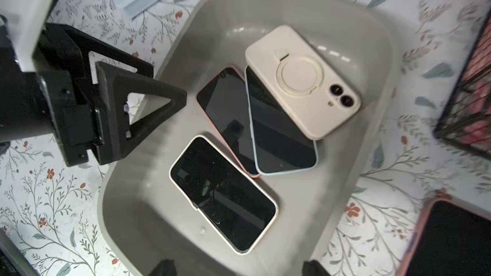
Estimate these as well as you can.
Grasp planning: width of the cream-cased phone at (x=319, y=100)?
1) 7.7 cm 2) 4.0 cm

1

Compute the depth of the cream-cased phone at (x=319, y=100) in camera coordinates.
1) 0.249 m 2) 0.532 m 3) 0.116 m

1

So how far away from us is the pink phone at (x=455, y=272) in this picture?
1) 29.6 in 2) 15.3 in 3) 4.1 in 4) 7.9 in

4

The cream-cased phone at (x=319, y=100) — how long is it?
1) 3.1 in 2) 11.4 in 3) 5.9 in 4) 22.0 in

3

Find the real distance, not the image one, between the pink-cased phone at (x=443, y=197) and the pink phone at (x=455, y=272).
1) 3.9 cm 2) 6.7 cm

2

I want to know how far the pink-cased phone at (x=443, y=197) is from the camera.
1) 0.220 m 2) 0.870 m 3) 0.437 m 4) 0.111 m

1

